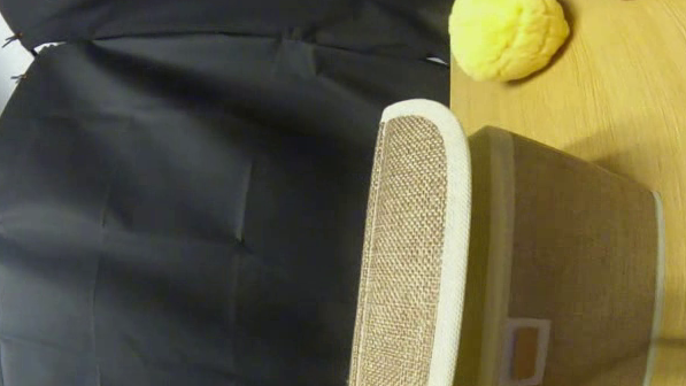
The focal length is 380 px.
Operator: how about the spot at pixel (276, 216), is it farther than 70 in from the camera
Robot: No
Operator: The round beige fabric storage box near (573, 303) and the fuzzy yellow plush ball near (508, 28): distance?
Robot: 14.0 in
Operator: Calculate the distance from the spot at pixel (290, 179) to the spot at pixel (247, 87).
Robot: 12.4 in
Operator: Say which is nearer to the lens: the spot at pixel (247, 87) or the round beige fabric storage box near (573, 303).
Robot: The round beige fabric storage box near (573, 303)
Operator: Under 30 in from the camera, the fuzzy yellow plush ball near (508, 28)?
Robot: Yes
